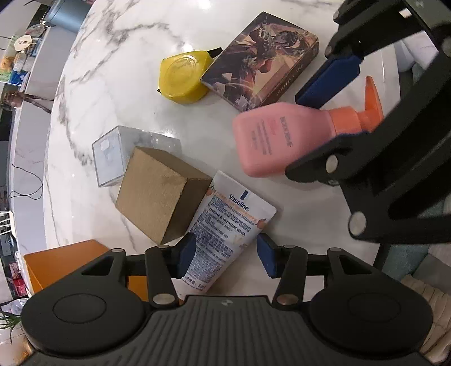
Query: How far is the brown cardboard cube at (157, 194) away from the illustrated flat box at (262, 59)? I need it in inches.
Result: Roughly 4.9 inches.
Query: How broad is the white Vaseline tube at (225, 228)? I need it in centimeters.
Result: I'd put it at 4.6 centimeters.
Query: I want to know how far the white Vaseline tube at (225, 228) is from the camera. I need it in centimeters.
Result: I'd say 15.7 centimeters.
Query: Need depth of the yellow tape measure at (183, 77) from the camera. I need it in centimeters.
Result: Maybe 15.9 centimeters.
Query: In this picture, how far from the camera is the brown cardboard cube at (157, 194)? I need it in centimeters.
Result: Maybe 14.4 centimeters.
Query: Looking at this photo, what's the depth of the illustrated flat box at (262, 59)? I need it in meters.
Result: 0.131 meters, roughly.
